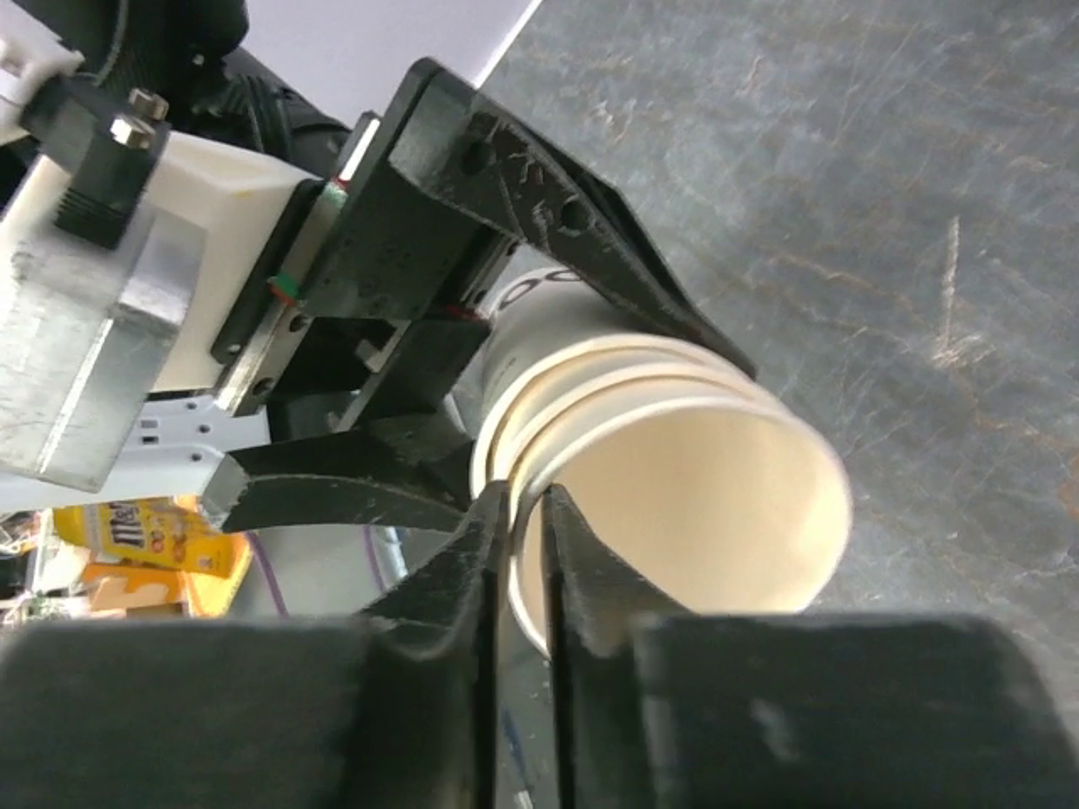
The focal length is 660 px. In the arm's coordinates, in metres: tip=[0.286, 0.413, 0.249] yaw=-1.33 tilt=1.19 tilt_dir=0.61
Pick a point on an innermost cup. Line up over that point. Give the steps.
Innermost cup: at (725, 504)
Going straight down, the gripper lands at: (671, 503)
Offset right in the image: about 0.014 m
Offset up in the image: about 0.000 m
Image right, in the arm's axes = (cos(yaw), sin(yaw)) = (cos(-1.33), sin(-1.33)) = (0.238, -0.971)
Image up, in the arm's axes = (-sin(yaw), cos(yaw)) = (0.971, 0.238)
Move = offset right * image right + offset up * image up = 0.014 * (0.238, -0.971) + 0.000 * (0.971, 0.238) = (0.003, -0.014) m
Target = tip + move = (0.286, 0.413) + (0.003, -0.014) = (0.289, 0.399) m
Distance to move = sqrt(0.003^2 + (-0.014)^2) = 0.014 m
Lined up already (within 0.02 m)? 0.014 < 0.02, so yes
